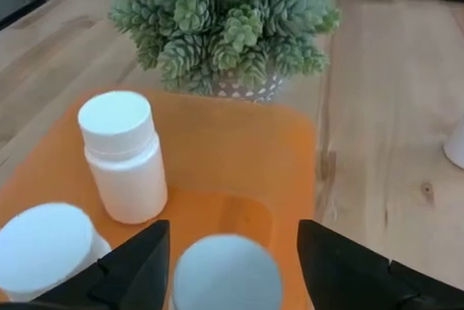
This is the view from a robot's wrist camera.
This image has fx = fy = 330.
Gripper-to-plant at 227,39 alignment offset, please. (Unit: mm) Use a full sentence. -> Aiming the tool tip at the plant at 227,39 without moving forward requires 1 mm left and 65 mm up.
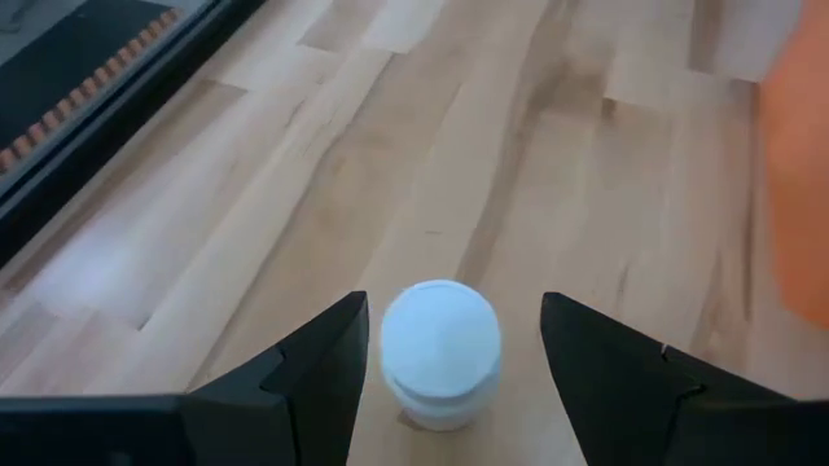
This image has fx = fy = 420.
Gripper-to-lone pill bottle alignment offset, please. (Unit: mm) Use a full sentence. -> Aiming the tool tip at the lone pill bottle without moving forward requires 3 mm left and 18 mm down.
